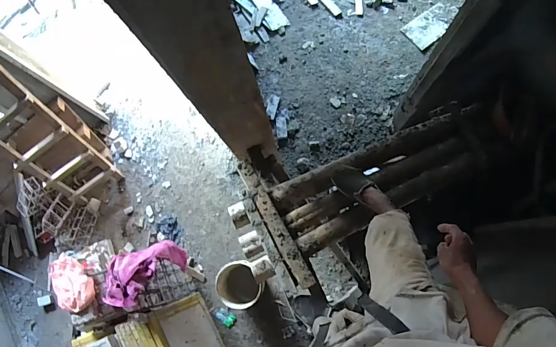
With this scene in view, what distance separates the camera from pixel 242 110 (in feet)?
3.56

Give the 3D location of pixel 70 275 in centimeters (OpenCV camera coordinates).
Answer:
(-140.8, 59.5, 211.8)

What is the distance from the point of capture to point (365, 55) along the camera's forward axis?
3.19 metres

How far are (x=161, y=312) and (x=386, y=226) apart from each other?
195.7 cm

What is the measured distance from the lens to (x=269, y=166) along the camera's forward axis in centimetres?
149.6

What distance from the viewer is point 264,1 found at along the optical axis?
11.162 feet

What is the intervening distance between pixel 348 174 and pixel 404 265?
0.69 meters

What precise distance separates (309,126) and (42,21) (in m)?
4.40

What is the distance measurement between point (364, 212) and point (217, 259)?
179.6cm

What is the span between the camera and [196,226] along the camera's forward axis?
2.91 meters

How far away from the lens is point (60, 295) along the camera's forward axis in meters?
2.09

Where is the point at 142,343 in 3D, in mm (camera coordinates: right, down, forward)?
(-932, 1062, 2124)

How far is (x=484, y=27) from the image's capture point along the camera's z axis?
3.985 feet

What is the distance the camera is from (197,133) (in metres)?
3.10

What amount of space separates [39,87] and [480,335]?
274.3 centimetres

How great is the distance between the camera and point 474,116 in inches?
53.26

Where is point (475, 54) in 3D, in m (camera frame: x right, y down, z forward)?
(0.836, -0.568, 1.406)
